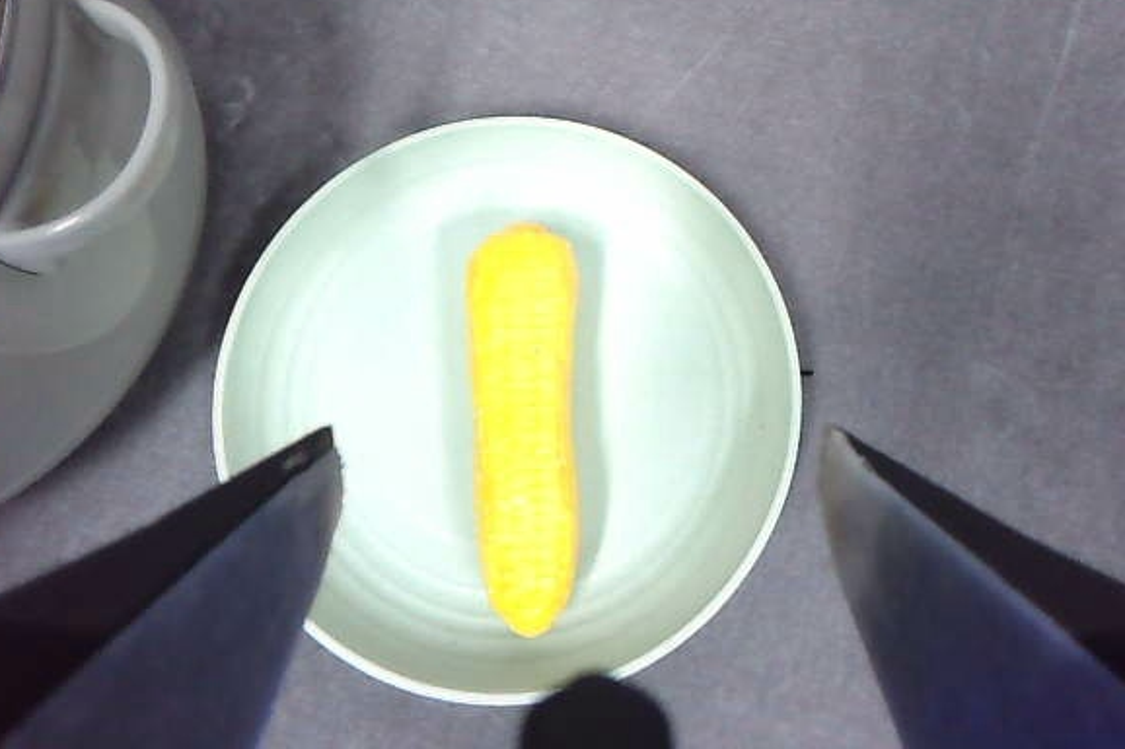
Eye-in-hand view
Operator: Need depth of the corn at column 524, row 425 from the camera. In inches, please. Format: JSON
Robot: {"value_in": 11.3}
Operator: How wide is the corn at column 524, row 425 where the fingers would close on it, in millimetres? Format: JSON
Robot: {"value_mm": 33}
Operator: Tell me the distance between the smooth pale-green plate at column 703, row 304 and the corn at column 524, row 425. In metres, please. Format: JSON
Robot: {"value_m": 0.086}
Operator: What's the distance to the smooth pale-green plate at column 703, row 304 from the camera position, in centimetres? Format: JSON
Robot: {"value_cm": 32.9}
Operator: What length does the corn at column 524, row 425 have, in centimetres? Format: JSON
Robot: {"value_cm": 13.5}
